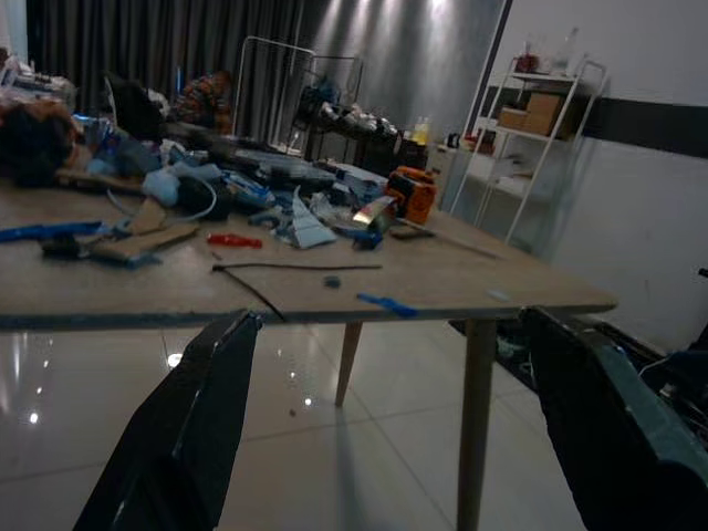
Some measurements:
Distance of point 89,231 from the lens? Approx. 423 millimeters
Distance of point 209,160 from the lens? Approx. 661 millimeters
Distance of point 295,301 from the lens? Approx. 407 millimeters
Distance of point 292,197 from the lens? Approx. 695 millimeters
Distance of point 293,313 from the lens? Approx. 388 millimeters
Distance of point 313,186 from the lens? Approx. 762 millimeters
